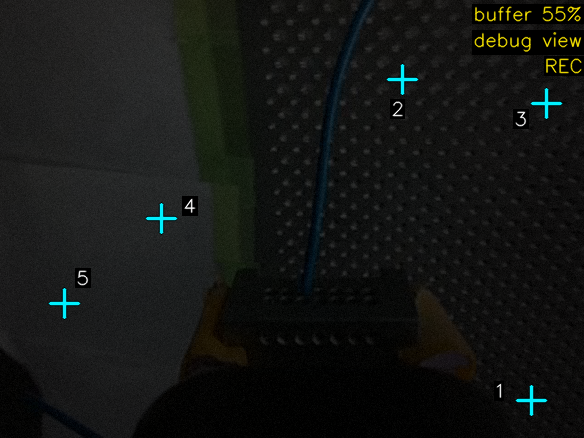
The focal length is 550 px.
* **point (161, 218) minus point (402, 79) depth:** 110 millimetres.
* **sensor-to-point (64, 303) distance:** 628 millimetres.
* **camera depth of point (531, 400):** 529 millimetres.
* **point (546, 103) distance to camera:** 405 millimetres.
